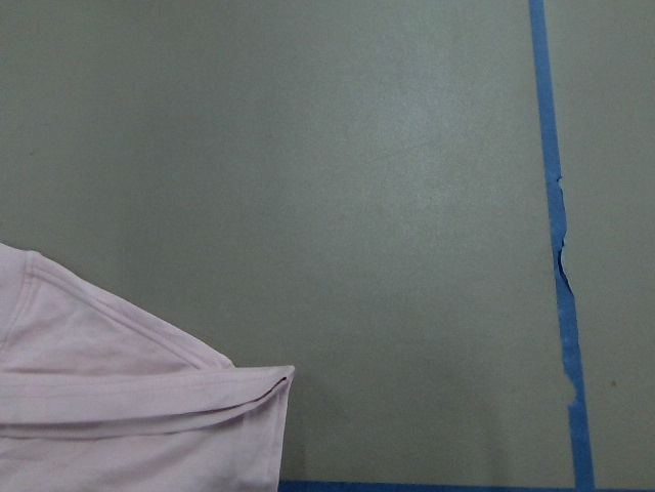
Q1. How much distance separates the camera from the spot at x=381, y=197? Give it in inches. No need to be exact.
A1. 11 inches

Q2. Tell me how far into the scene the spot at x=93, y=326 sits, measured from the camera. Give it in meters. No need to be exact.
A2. 0.27 meters

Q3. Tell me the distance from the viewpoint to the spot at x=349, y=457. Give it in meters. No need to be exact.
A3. 0.25 meters

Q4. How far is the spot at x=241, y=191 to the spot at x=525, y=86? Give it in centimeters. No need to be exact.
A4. 20 centimeters

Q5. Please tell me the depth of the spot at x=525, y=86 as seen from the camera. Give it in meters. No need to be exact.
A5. 0.31 meters

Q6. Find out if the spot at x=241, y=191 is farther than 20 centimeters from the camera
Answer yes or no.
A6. yes

